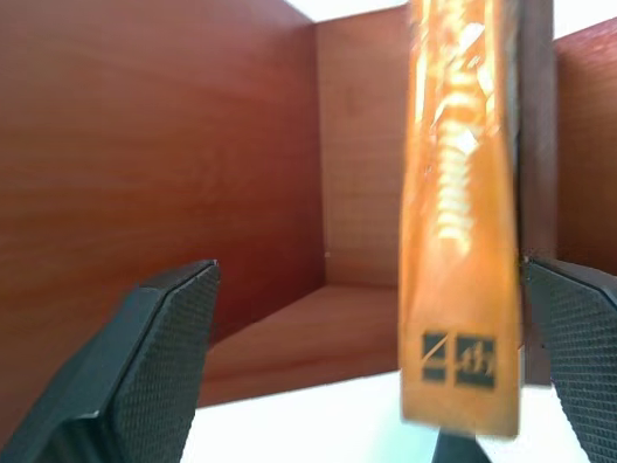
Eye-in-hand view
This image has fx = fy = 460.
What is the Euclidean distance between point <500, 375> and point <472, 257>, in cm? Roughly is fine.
3
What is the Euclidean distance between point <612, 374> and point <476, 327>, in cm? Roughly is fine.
3
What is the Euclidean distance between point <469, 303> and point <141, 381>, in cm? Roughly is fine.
7
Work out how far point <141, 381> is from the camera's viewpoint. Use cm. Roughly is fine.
7
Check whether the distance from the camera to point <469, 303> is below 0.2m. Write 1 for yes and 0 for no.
1
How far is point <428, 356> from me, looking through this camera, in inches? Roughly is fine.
4
